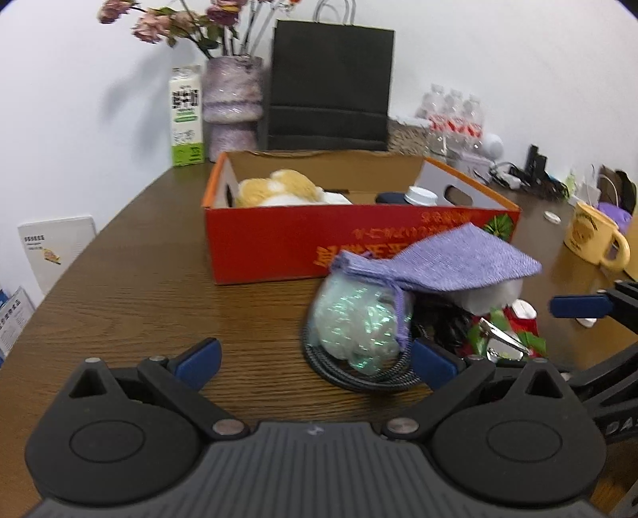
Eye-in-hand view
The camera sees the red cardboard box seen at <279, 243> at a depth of 23 centimetres.
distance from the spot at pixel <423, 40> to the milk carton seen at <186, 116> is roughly 61 centimetres
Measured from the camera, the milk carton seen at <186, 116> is 54 centimetres away.
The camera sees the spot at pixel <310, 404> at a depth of 16 centimetres.
